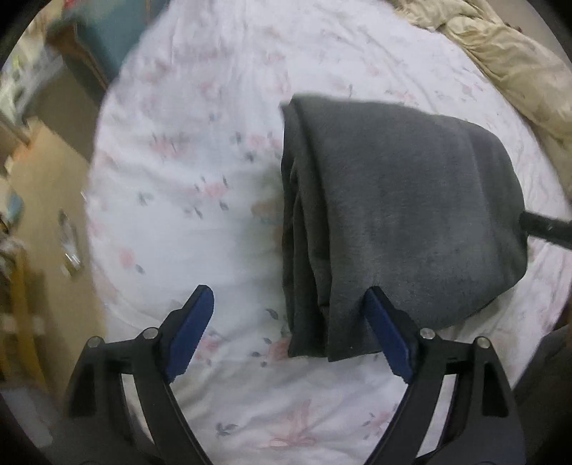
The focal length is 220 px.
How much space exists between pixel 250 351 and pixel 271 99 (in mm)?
274

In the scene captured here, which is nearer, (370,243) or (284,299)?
(370,243)

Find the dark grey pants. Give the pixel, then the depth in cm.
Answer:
(400, 215), 11.6 cm

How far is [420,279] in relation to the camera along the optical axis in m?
0.114

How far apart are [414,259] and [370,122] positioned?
0.090m

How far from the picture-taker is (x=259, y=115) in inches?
9.08

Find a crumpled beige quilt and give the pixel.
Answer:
[508,61]

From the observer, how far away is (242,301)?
0.170 meters

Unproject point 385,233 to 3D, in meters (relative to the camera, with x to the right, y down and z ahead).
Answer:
(0.055, 0.002, 0.114)

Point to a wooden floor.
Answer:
[47,215]

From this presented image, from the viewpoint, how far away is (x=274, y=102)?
239mm

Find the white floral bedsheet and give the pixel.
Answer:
(186, 150)

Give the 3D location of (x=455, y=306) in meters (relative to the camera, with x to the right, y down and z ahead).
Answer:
(0.121, 0.055, 0.116)

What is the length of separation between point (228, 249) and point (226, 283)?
0.029 m

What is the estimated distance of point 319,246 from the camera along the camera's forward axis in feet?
0.388

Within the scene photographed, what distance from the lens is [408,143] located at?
0.122 metres

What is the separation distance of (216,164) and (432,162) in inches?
7.56

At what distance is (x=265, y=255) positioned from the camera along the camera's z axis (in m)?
0.182

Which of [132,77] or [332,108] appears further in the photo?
[132,77]

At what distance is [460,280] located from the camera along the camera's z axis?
117 mm
